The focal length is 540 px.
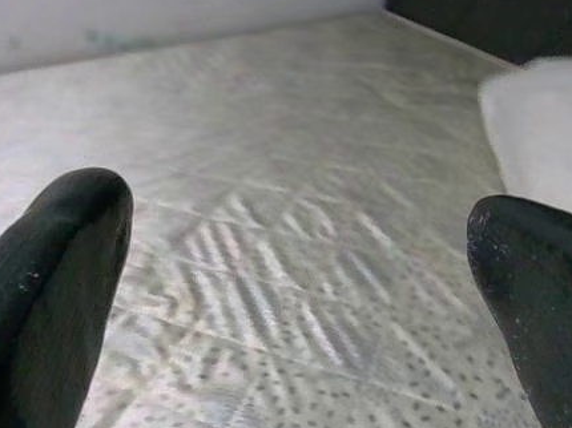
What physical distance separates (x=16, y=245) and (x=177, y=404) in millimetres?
487

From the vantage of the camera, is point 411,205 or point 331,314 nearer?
point 331,314

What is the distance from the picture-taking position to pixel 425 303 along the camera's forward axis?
61.6 cm

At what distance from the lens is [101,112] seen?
1.043 meters

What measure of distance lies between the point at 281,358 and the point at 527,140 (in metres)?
0.432

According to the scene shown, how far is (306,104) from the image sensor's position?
1045mm

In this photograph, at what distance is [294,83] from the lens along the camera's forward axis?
3.724ft

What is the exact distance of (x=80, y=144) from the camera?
937 mm

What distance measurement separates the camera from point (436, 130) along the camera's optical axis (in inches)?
37.18

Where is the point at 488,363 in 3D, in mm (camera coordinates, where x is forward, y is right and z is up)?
(548, 199, -147)

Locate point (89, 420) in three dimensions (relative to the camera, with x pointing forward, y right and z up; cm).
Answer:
(50.7, -18.3, -19.2)

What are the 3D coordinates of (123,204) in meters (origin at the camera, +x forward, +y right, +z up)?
(0.097, -0.030, 0.002)

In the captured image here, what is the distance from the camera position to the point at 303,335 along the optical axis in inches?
22.96

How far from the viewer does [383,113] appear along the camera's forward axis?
100.3 cm

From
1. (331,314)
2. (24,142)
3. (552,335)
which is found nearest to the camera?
(552,335)

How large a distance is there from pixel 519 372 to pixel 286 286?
1.825ft

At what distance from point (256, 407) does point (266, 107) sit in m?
0.652

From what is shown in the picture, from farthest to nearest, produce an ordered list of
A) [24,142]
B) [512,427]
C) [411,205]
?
1. [24,142]
2. [411,205]
3. [512,427]

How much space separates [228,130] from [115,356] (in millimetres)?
504

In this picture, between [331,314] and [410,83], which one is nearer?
[331,314]

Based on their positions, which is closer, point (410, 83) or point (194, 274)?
point (194, 274)

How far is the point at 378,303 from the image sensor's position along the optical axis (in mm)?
618

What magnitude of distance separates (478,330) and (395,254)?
0.141m
